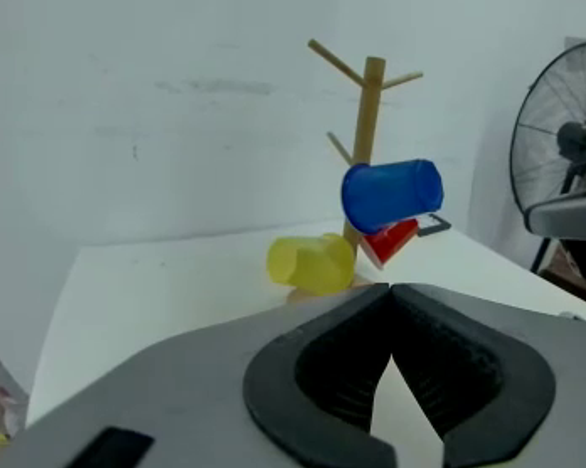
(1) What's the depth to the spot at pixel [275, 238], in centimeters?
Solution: Approximately 55.2 cm.
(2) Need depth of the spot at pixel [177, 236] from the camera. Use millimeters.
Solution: That's 533 mm.
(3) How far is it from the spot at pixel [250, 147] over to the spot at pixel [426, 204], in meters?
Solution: It comes to 0.385 m.
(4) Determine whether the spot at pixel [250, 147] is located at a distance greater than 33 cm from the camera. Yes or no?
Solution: Yes.
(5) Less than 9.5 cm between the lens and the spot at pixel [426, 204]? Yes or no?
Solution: No.
